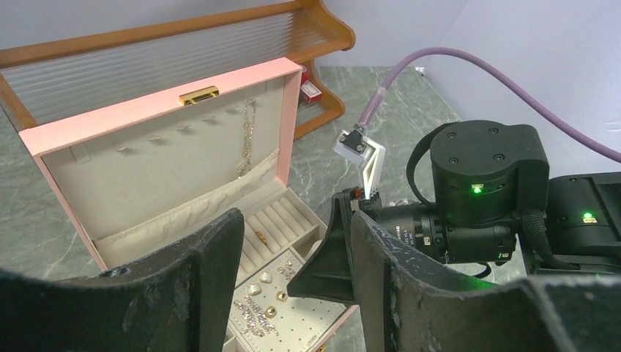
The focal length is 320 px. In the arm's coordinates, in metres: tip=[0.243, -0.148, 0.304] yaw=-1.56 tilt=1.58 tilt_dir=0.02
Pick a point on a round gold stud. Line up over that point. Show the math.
Round gold stud: at (270, 312)
Going straight down, the gripper lands at: (239, 331)
Gap right in the image: about 0.029 m
Gap up in the image: about 0.021 m
Image right, in the arm's axes = (cos(yaw), sin(yaw)) = (cos(-1.56), sin(-1.56)) = (0.011, -1.000)
Image up, in the arm's axes = (-sin(yaw), cos(yaw)) = (1.000, 0.011)
Move = gap right * image right + gap up * image up = 0.029 * (0.011, -1.000) + 0.021 * (1.000, 0.011) = (0.021, -0.029) m
New position = tip + move = (0.243, -0.148) + (0.021, -0.029) = (0.264, -0.177) m
Length of the move = sqrt(0.021^2 + (-0.029)^2) = 0.036 m
Already lined up (within 0.02 m)? 0.036 >= 0.02, so no
